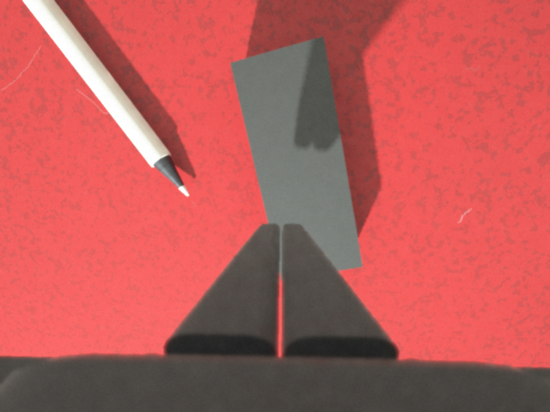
I'm wondering how far the point at (63, 283) is from the block at pixel (299, 146). (Unit: millimeters)
around 161mm
Estimate the camera's range to the pen at pixel (105, 87). (Unit: millimeters)
around 118mm
Distance of the block at pixel (299, 146) from the lens in millimeters?
around 105mm
Does the point at (434, 86) sit beyond the 60mm mark from the camera? Return a boolean.
true
is the camera less than 200mm away from the point at (518, 109)
Return a boolean.
true
